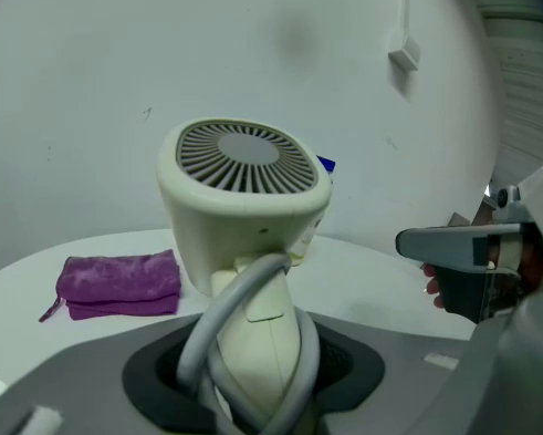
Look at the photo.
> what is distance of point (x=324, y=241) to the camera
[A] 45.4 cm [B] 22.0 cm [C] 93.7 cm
A
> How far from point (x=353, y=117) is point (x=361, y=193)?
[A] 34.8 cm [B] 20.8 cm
B
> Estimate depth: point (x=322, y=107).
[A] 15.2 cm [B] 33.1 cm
B
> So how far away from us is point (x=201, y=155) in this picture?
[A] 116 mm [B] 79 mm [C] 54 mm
B
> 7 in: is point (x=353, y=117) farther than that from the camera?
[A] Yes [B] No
A
